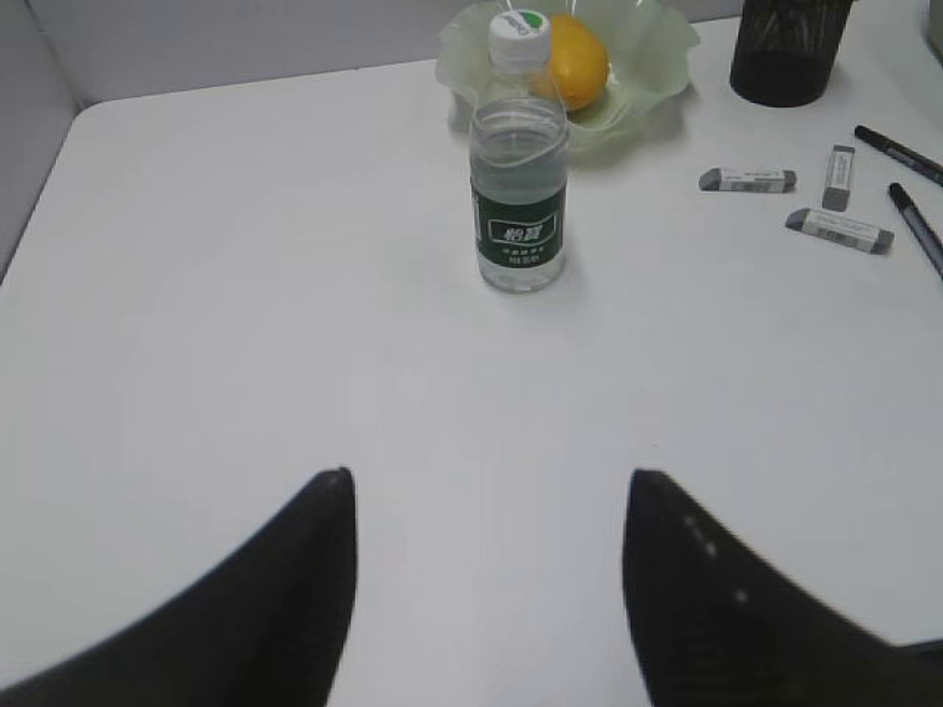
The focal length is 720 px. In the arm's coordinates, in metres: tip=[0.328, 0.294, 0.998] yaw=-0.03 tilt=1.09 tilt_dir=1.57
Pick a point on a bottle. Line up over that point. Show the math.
Bottle: at (519, 121)
Where the gripper would land: below the image
Offset right in the image ≈ 0.014 m
Offset up in the image ≈ 0.298 m
Image right, in the arm's axes = (cos(yaw), sin(yaw)) = (cos(-0.03), sin(-0.03)) = (1.000, -0.030)
Image up, in the arm's axes = (-sin(yaw), cos(yaw)) = (0.030, 1.000)
Move = offset right × image right + offset up × image up = 0.014 × (1.000, -0.030) + 0.298 × (0.030, 1.000) = (0.023, 0.298) m
Target = tip + move = (0.328, 0.294) + (0.023, 0.298) = (0.351, 0.592) m
Length of the move = √(0.023² + 0.298²) = 0.299 m
Lined up already (within 0.02 m)? 0.299 ≥ 0.02, so no
